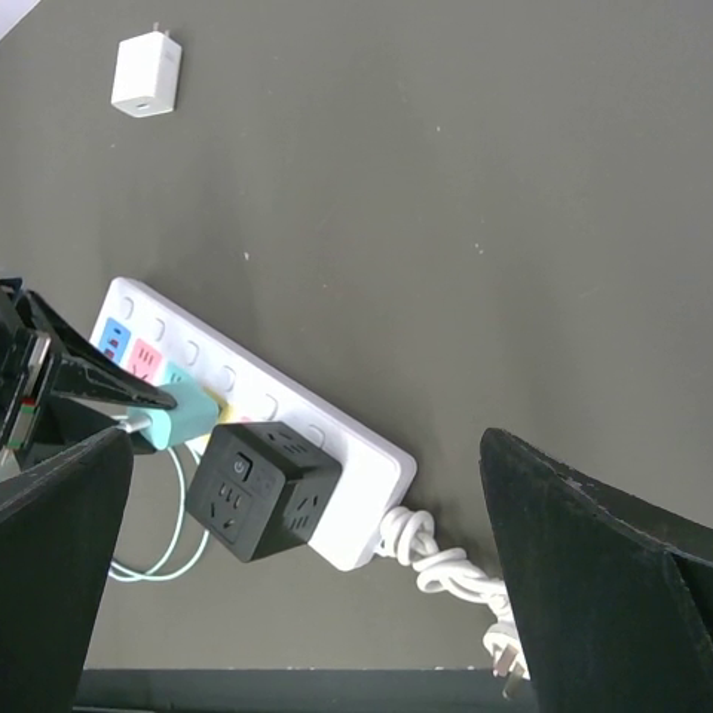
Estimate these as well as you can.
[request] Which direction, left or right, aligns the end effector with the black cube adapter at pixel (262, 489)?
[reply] I'm going with left.
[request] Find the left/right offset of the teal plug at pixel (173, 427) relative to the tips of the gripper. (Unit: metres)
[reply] That's 0.088 metres to the left.
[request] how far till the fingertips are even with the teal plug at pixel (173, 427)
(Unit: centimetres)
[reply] The teal plug at pixel (173, 427) is 12.4 centimetres ahead.
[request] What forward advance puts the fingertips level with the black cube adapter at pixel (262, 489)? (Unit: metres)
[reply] Around 0.070 metres to go.
